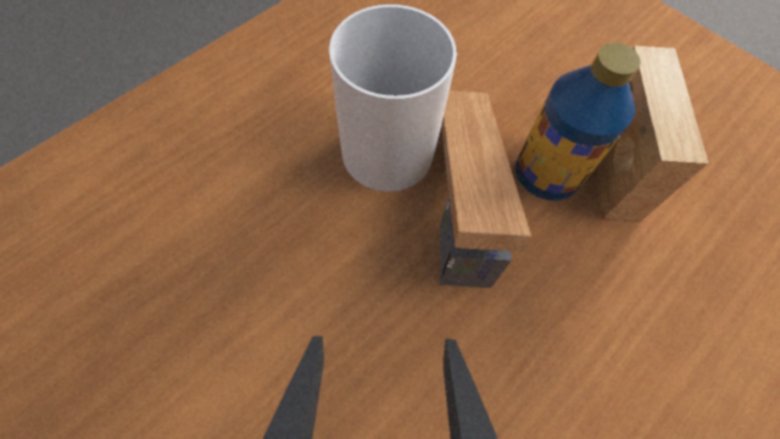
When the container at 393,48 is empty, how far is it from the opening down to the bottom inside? 13.3 centimeters
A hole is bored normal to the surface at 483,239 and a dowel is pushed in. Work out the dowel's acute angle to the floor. 26°
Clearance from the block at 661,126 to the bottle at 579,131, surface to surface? 1.3 centimeters
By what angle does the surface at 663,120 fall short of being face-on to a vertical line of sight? 0°
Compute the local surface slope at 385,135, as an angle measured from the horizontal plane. 89°
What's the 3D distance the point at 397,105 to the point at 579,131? 14.3 centimeters
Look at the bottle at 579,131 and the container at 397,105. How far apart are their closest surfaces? 8.1 centimeters
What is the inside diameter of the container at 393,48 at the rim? 9.1 centimeters
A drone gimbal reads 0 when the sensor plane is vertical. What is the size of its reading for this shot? 64°
